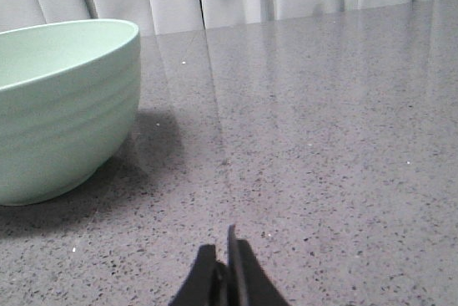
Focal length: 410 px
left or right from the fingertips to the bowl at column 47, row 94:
left
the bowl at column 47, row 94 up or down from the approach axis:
up
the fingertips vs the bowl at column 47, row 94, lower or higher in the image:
lower
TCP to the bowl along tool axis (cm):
11.9
